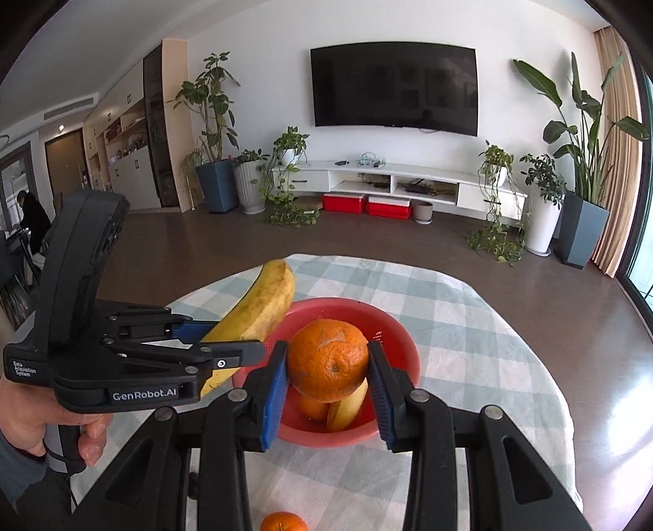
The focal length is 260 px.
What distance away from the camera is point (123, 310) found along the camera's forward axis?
0.128 meters

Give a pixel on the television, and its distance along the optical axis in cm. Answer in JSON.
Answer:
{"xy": [395, 88], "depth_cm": 158.7}

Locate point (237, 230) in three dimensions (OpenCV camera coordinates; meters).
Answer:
(-0.729, -0.295, 2.006)

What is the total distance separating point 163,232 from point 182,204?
1.917 ft

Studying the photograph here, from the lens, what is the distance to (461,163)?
1.728m

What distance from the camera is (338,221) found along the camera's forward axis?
1981mm

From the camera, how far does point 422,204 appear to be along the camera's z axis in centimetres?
187.1

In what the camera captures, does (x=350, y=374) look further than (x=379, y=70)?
No

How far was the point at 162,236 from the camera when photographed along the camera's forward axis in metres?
2.119

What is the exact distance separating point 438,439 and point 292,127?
2.298 meters

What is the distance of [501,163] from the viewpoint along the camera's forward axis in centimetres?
134.2

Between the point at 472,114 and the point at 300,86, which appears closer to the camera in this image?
the point at 472,114

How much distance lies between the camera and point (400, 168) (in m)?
1.801

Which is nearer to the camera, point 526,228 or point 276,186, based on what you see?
point 526,228

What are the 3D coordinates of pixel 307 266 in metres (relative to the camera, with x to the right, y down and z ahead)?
(-0.037, 0.002, 0.506)

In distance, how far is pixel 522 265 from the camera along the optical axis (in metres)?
1.358

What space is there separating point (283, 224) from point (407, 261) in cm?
104.5

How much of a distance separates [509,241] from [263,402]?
1.990 m
